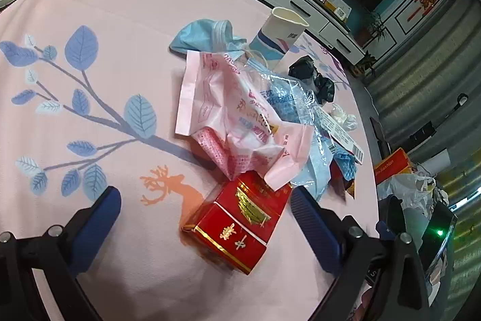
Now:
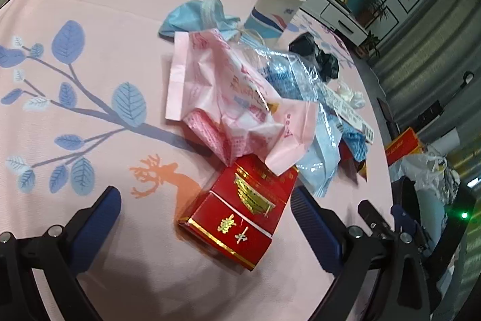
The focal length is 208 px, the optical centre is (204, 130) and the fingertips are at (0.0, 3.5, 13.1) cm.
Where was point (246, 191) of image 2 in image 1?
[245, 203]
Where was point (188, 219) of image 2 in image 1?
[194, 226]
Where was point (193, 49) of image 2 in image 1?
[203, 69]
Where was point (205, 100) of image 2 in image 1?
[214, 119]
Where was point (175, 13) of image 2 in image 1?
[187, 30]
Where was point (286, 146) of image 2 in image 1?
[283, 165]
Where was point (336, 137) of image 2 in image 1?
[328, 158]
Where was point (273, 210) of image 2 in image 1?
[268, 221]
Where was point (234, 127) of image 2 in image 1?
[240, 146]
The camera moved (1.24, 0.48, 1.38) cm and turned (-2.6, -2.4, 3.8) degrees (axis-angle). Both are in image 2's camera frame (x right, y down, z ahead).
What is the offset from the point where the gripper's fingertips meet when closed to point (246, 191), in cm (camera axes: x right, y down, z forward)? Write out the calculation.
In image 1: (245, 203)
Lens distortion: too large to triangulate
Depth ~ 13.4 cm
Right of the camera ~ 2.8 cm
Down from the camera ~ 4.1 cm
From the fingertips = (right, down, depth) - fingertips = (2.8, 4.1, 13.4) - (0.0, 3.5, 13.1) = (2.8, 0.6, 0.3) cm
Would the fingertips close on that exact spot? maybe
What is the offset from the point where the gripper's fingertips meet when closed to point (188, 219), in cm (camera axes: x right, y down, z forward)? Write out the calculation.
In image 1: (194, 226)
Lens distortion: small
Without the rotation = (194, 226) rotated by (2.6, 2.4, -3.8) degrees = (209, 215)
Shift in x = 209 - 188 = 21 px
Pixels from centre = 209 - 204 = 5 px
Depth = (focal length * move right - pixels from centre * move ahead) / shift = (208 * 1.24 - 5 * 1.38) / 21 = (257.92 - 6.9) / 21 = 251.02 / 21 = 12.0 cm
Right of the camera ~ -1.0 cm
Down from the camera ~ 5.5 cm
From the fingertips = (right, down, depth) - fingertips = (-1.0, 5.5, 12.0) - (0.0, 3.5, 13.1) = (-1.0, 2.0, -1.1) cm
Would the fingertips close on that exact spot? maybe
